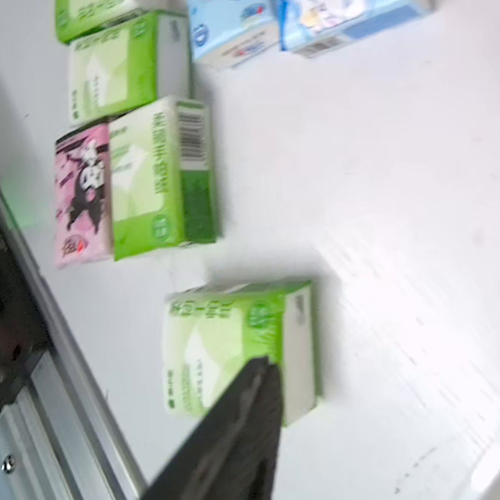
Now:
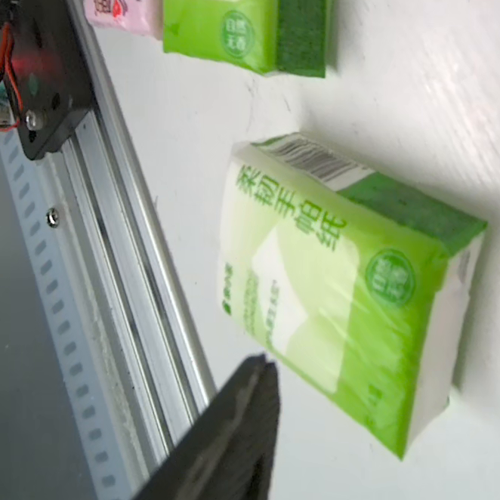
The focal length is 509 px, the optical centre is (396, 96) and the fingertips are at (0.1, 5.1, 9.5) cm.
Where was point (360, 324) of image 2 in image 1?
[248, 352]
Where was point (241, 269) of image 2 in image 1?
[177, 367]
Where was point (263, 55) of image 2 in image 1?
[178, 233]
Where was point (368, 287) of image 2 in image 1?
[248, 326]
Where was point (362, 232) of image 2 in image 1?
[242, 300]
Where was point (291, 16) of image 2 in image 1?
[191, 210]
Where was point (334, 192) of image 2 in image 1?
[227, 293]
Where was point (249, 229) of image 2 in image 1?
[180, 337]
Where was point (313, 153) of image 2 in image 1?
[214, 286]
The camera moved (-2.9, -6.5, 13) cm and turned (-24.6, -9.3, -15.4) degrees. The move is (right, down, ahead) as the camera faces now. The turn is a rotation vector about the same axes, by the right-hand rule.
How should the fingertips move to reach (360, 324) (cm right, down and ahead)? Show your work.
In image 1: (248, 352)
Lens distortion: small
Without the rotation = (248, 352) rotated by (24.6, 9.3, 15.4) degrees = (317, 81)
Disparity in y = 81 - 324 = -243 px
Pixels from centre = 81 - 96 = -15 px
Depth = (focal length * move down - pixels from centre * move ahead) / disparity = (509 * (-6.5) - (-15) * 13) / (-243) = (-3308.5 - (-195)) / (-243) = -3113.5 / (-243) = 12.8 cm
Right of the camera ~ -0.9 cm
Down from the camera ~ 5.3 cm
Offset = (right, down, depth) - fingertips = (-0.9, 5.3, 12.8) - (0.1, 5.1, 9.5) = (-1.0, 0.2, 3.3) cm
Between the fingers? no
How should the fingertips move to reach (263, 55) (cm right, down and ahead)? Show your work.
In image 1: (178, 233)
Lens distortion: small, but non-square pixels can throw off triangulation
Depth by eye ~ 14.0 cm
Right of the camera = (x - centre x) * depth / focal length = (263 - 396) * 14.0 / 509 = -3.7 cm
Down from the camera = (y - centre y) * depth / focal length = (55 - 96) * 14.0 / 509 = -1.1 cm
Offset = (right, down, depth) - fingertips = (-3.7, -1.1, 14.0) - (0.1, 5.1, 9.5) = (-3.8, -6.2, 4.5) cm
Between the fingers? no
